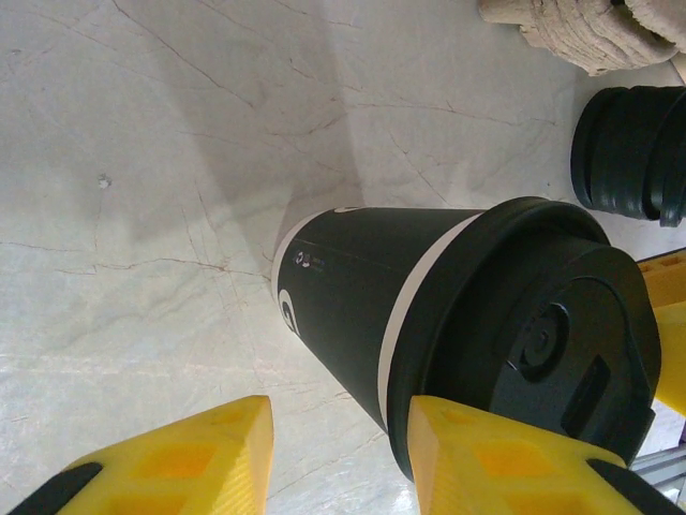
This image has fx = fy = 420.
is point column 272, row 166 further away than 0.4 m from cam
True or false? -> false
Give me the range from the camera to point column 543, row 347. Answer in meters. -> 0.102 m
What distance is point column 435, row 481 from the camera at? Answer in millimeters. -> 70 mm
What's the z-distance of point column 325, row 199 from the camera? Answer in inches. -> 7.7 in
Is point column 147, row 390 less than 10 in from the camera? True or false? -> true
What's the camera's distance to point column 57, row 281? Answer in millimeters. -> 145 mm
